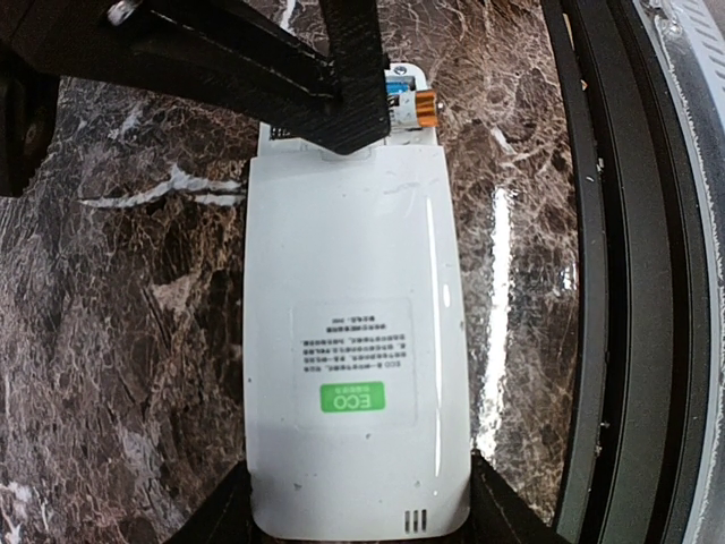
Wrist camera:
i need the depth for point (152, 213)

12.2 centimetres.

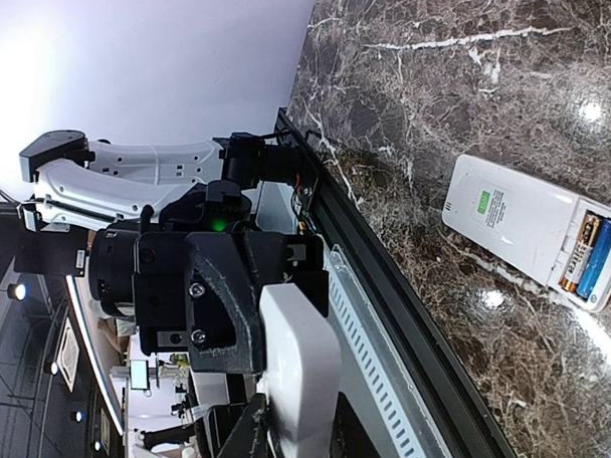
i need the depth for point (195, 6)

53.9 centimetres.

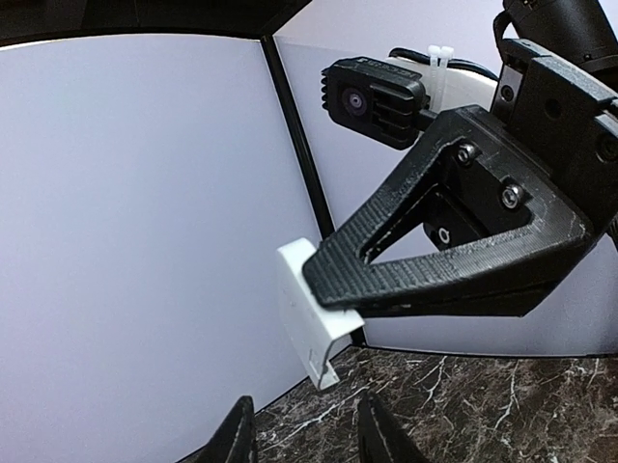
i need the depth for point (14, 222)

44.6 centimetres.

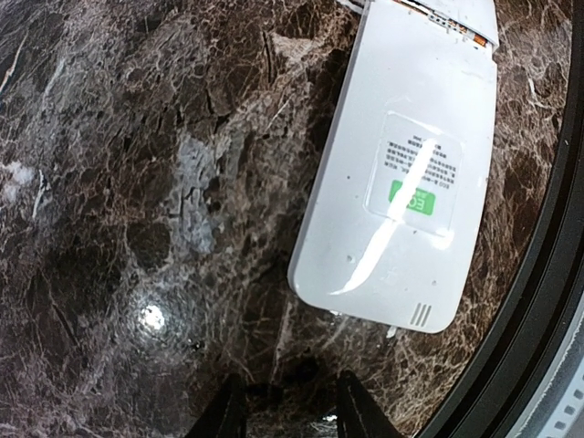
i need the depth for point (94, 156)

9.5 centimetres.

